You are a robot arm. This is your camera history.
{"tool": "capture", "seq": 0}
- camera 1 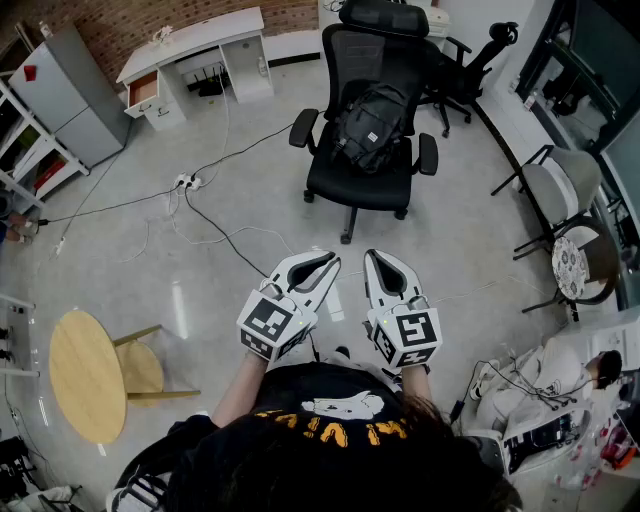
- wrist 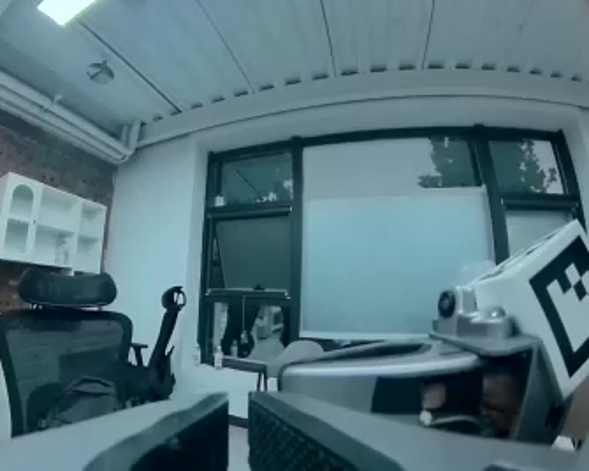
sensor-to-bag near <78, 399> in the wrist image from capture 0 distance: 57 centimetres
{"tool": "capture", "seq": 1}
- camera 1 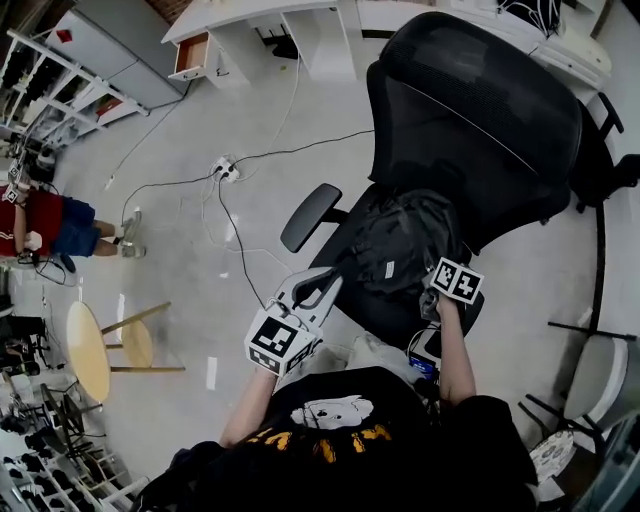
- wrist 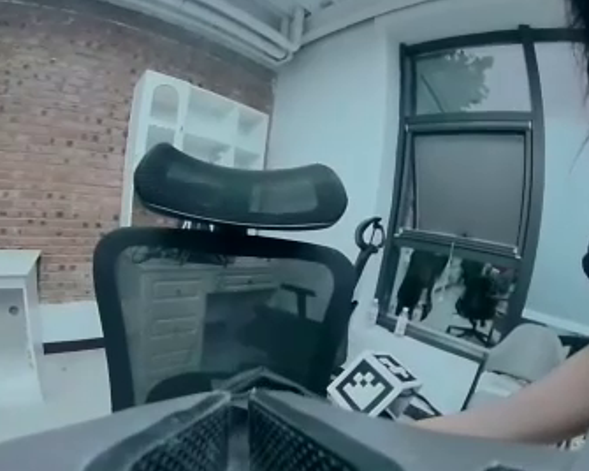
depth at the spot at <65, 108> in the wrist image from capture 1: 117 centimetres
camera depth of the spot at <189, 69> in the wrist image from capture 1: 176 centimetres
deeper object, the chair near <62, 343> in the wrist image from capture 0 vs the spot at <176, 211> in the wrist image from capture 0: The spot at <176, 211> in the wrist image from capture 0
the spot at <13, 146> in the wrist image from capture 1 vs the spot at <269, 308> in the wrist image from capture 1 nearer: The spot at <269, 308> in the wrist image from capture 1
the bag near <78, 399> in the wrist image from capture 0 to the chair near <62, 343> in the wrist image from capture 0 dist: 23 centimetres
